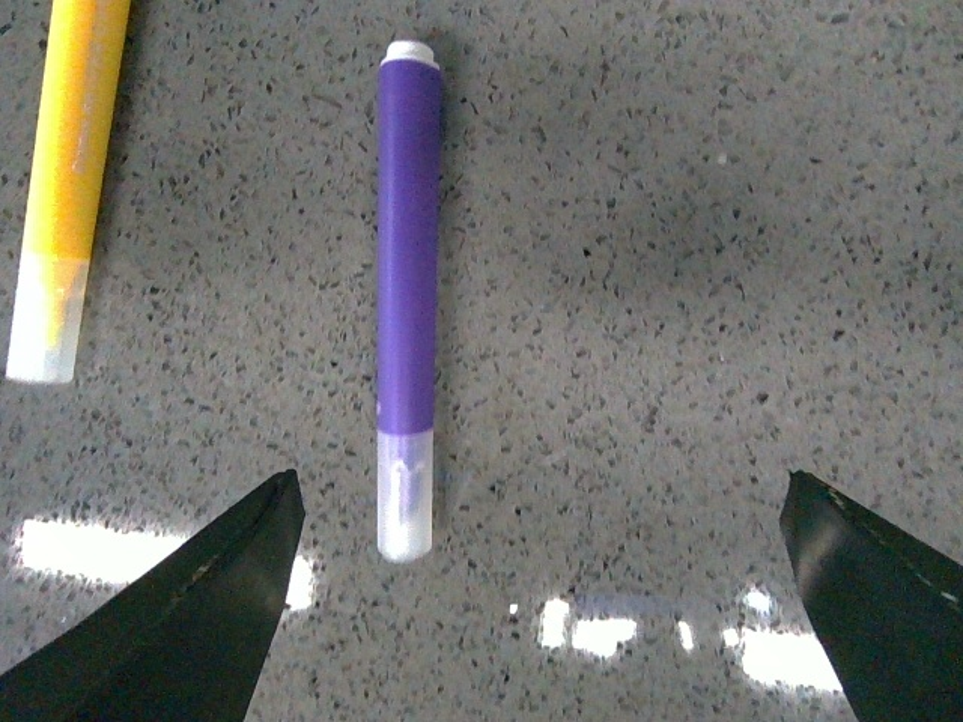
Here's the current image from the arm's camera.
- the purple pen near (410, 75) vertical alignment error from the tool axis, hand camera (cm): up 5.9
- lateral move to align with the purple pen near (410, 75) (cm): left 2.6
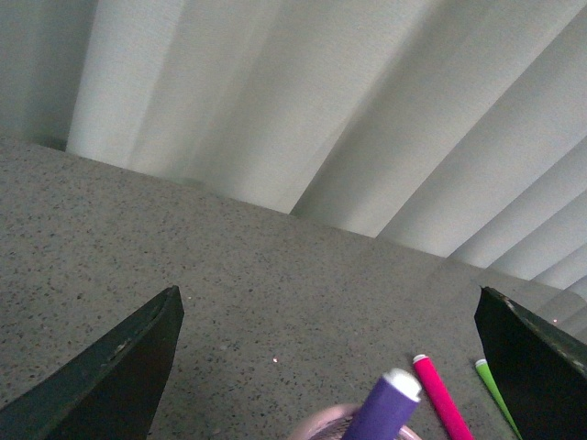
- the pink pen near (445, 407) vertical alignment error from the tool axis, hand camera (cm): down 21.8
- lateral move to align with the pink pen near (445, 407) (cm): right 12.0
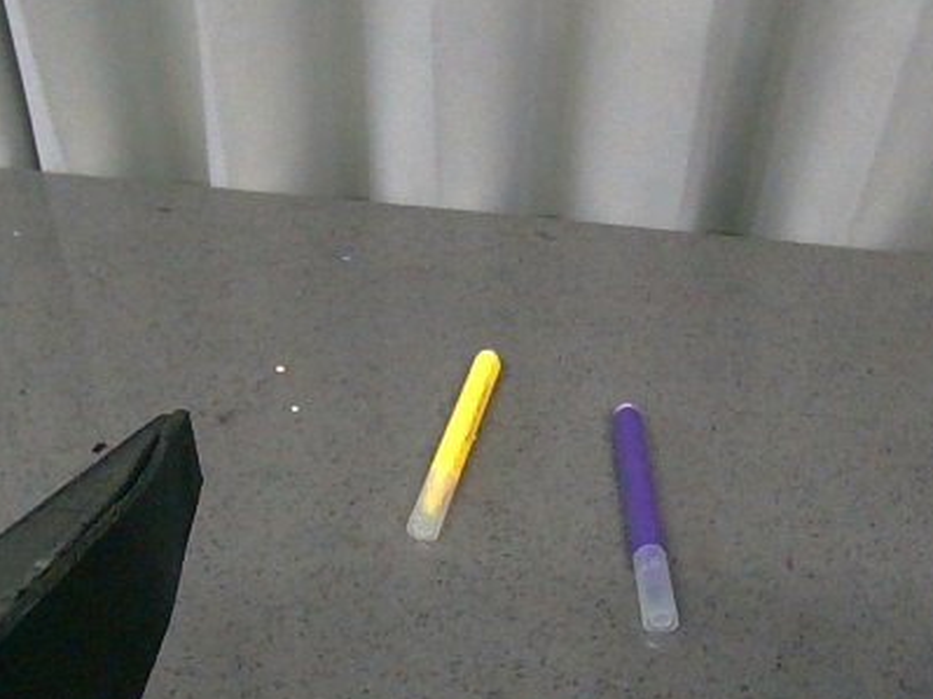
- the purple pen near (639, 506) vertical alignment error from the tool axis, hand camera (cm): down 25.5
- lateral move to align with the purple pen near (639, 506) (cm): right 6.7
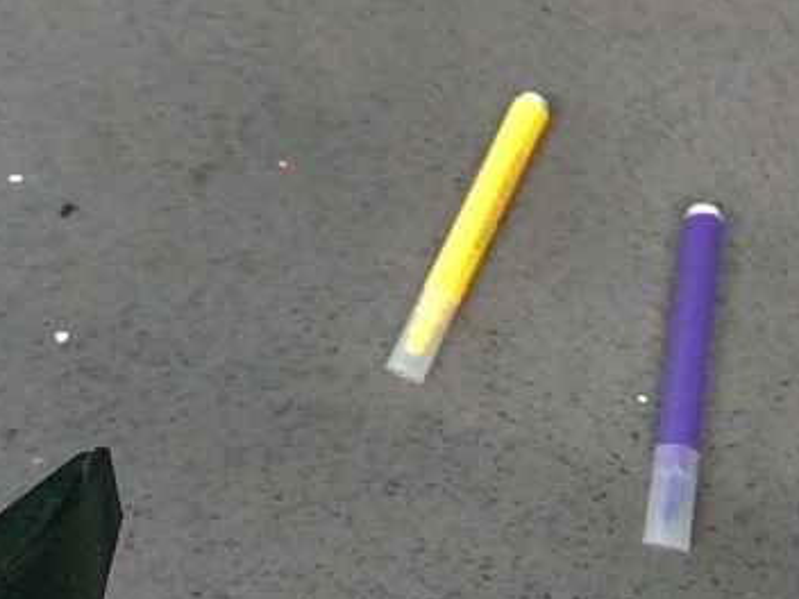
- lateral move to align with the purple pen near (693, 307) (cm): right 10.6
